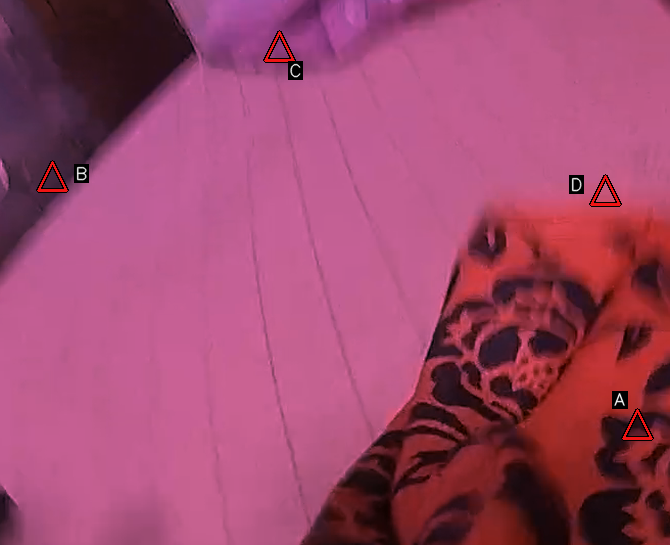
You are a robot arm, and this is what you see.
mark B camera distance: 39.9 in
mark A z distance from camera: 5.5 in
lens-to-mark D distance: 12.9 in
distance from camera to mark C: 22.8 in
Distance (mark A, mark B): 41.9 in
